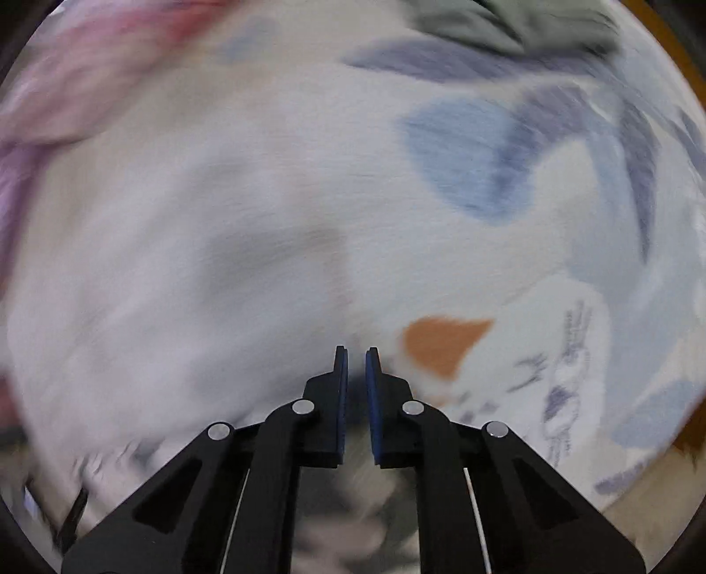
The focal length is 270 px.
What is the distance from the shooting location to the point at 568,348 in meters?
0.133

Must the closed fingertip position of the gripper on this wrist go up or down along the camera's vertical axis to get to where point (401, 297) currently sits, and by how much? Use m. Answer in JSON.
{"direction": "up", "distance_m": 0.032}

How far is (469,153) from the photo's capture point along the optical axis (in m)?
0.131

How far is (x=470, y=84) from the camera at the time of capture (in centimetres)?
13.0

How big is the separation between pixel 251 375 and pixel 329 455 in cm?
9.0

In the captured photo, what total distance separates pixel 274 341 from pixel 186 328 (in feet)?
0.205

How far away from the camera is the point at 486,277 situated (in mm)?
135

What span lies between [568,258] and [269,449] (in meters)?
0.181

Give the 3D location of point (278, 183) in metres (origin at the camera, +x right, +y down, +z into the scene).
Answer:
(-0.043, -0.059, 0.142)

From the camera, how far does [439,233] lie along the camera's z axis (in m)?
0.133

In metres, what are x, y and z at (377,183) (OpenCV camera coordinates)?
(0.012, -0.055, 0.136)

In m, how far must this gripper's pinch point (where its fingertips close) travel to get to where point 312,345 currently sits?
0.026

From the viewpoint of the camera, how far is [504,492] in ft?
0.149

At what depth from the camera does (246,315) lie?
0.140 meters

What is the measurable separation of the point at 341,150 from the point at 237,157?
0.066 meters

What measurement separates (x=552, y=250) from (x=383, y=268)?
0.345ft

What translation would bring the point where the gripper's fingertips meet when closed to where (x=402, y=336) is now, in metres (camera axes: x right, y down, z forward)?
(0.023, -0.012, 0.009)

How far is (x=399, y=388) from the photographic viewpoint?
96 mm

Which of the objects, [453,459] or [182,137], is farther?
[182,137]

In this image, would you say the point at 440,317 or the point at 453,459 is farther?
the point at 440,317

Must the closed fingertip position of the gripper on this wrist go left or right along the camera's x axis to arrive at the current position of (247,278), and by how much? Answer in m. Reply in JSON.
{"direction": "left", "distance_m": 0.059}

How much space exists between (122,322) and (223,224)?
128 mm

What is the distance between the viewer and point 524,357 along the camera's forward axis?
0.449 ft

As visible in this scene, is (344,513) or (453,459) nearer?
(453,459)

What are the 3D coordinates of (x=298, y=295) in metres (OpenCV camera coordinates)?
(-0.029, 0.004, 0.138)
